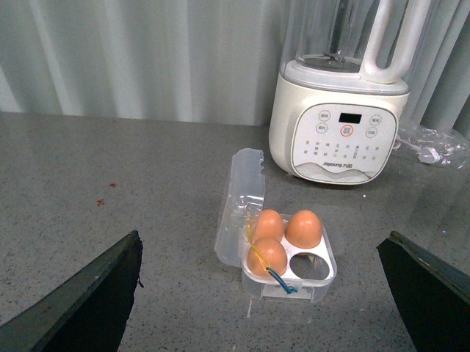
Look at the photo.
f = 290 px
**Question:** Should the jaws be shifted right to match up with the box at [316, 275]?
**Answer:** Yes.

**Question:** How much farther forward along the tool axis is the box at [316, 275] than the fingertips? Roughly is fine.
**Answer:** About 5 inches.

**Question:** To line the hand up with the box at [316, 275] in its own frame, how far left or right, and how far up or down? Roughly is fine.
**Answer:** Right: 3 inches, down: 7 inches.

